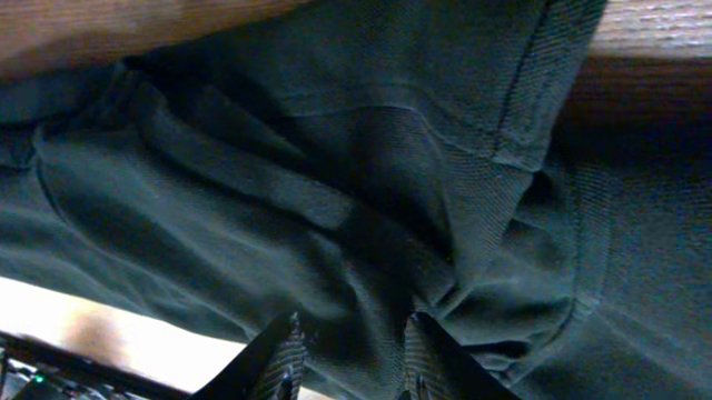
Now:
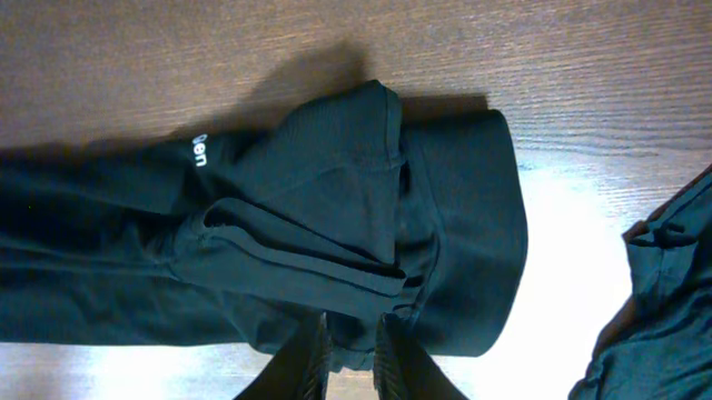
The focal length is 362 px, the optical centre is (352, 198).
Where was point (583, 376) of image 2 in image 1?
out of view
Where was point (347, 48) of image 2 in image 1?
out of view
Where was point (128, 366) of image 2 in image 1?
[171, 331]
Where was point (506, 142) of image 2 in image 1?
out of view
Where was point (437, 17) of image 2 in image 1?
out of view
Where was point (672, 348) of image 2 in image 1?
out of view
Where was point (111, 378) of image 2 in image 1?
[157, 334]
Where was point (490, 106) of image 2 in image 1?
out of view
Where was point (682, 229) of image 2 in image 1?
out of view
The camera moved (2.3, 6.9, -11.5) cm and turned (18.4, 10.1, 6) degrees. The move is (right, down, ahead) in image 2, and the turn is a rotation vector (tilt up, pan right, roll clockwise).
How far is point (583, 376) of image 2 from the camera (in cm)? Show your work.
In image 1: out of view, so can't triangulate
Estimated depth ≈ 29.4 cm
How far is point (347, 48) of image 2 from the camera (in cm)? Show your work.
In image 1: out of view, so can't triangulate
Estimated depth ≈ 22.8 cm
